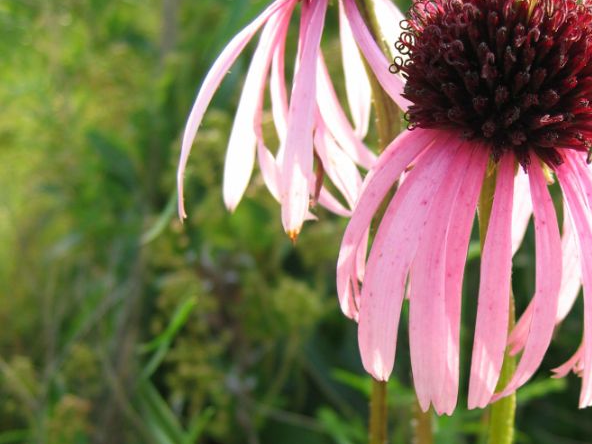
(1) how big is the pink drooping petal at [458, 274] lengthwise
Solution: 3.8 centimeters
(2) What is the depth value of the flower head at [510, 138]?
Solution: 21.6 centimeters
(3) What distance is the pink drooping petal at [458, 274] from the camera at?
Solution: 21.1 centimeters
